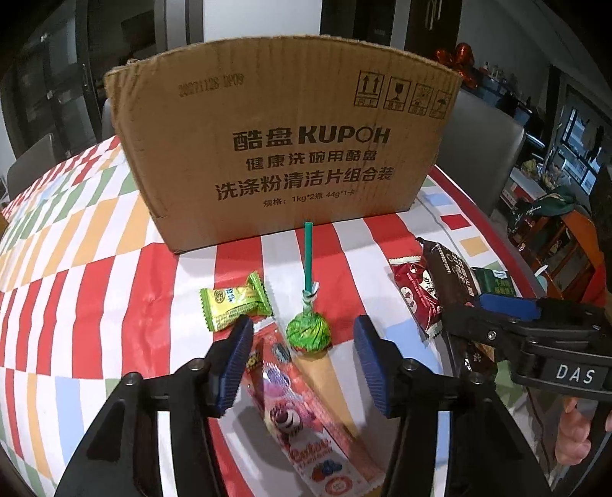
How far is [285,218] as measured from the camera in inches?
7.12

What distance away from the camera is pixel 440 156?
0.554m

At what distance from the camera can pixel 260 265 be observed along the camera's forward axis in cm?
17.3

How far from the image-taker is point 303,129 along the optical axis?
4.78 inches

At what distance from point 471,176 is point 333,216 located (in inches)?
21.83

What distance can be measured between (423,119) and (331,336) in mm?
163

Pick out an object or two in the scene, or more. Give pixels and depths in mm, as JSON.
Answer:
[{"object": "cardboard box", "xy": [283, 153], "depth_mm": 132}, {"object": "green lollipop", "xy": [308, 332], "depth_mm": 123}]

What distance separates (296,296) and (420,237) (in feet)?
0.418

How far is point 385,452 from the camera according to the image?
0.096 meters

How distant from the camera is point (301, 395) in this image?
4.35 inches

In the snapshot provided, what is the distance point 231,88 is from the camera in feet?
0.293

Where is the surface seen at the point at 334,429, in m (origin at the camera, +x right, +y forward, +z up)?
(0.017, 0.100, -0.090)

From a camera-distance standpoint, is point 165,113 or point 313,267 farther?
point 313,267

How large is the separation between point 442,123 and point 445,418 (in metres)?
0.210

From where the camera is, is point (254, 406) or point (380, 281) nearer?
point (254, 406)

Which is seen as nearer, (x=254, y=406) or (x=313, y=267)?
(x=254, y=406)

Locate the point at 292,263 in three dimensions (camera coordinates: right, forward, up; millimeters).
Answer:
(-8, 176, -3)

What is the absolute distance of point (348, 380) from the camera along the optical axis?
0.412 feet
